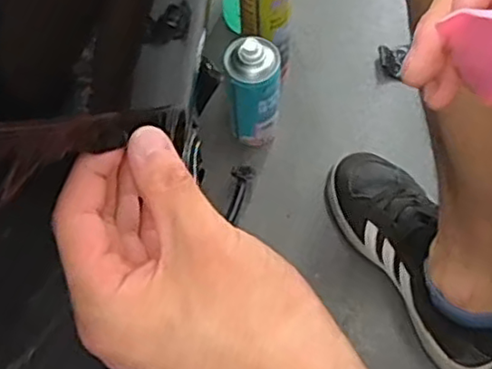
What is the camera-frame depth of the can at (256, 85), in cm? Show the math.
Edge pixels: (252, 36), (252, 147)
Physical span parallel to the image plane ≈ 13.7 cm
Span in pixels = 147 - 36 = 111 px
Focal length ≈ 650 px
Depth = focal length × physical span / span in pixels = 650 × 13.7 / 111 = 80.2 cm
